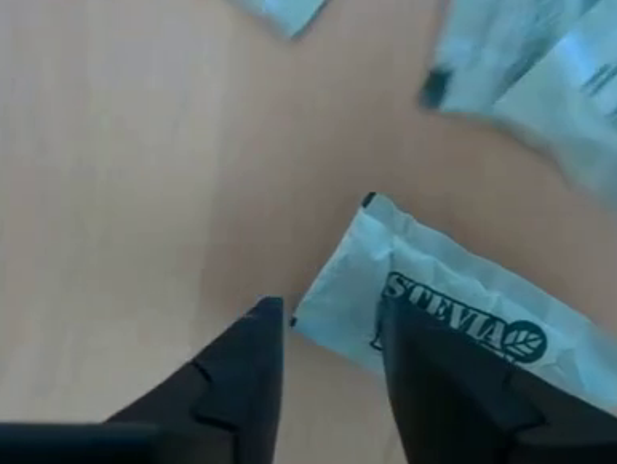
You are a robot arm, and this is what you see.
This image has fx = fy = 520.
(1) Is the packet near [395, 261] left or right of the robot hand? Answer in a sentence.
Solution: With respect to the fingers, the packet near [395, 261] is located on the right.
